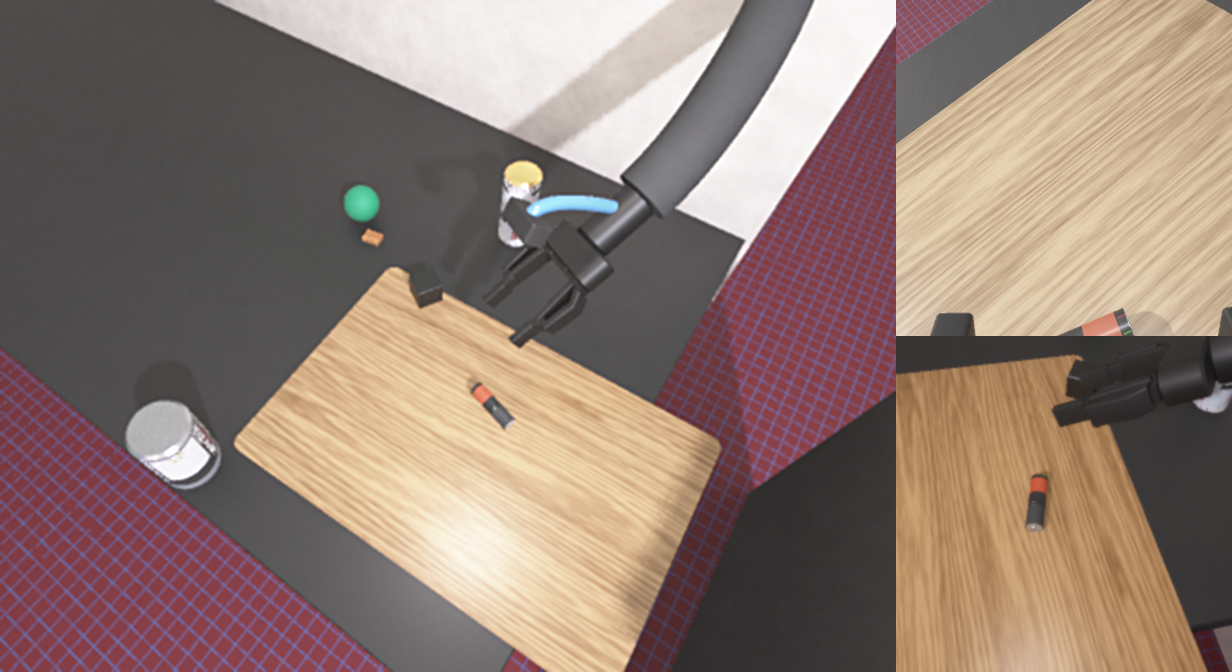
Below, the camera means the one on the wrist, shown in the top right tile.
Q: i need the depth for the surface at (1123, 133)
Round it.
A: Approximately 33 centimeters.
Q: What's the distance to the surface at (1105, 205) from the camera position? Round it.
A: Somewhere near 30 centimeters.
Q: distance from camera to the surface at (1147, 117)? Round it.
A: The surface at (1147, 117) sits about 33 centimeters away.
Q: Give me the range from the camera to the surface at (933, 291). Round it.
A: About 30 centimeters.
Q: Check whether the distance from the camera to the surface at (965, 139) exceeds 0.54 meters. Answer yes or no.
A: no
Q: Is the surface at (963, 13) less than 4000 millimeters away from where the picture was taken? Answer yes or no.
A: yes
